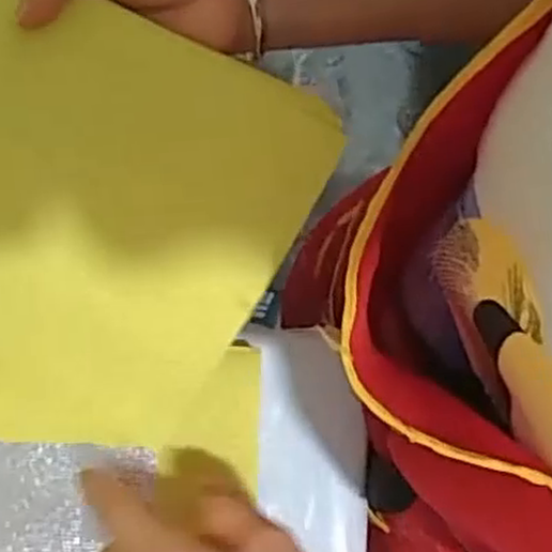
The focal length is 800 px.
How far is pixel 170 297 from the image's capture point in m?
0.32

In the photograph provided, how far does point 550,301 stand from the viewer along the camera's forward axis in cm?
20.9

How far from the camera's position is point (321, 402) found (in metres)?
0.42

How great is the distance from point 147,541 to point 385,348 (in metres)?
0.12

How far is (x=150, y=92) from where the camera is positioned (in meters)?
0.33

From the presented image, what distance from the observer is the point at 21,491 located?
1.291 feet

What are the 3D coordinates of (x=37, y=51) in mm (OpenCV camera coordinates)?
(-100, -94, 321)

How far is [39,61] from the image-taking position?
323 mm

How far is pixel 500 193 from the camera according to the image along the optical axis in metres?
0.23

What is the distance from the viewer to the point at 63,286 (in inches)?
12.58

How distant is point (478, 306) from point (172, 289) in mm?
127

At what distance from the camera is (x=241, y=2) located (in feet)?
1.09

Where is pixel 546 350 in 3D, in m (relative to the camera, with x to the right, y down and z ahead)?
(0.068, 0.019, 0.213)

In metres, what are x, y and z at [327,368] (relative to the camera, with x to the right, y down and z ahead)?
(0.026, 0.048, 0.424)
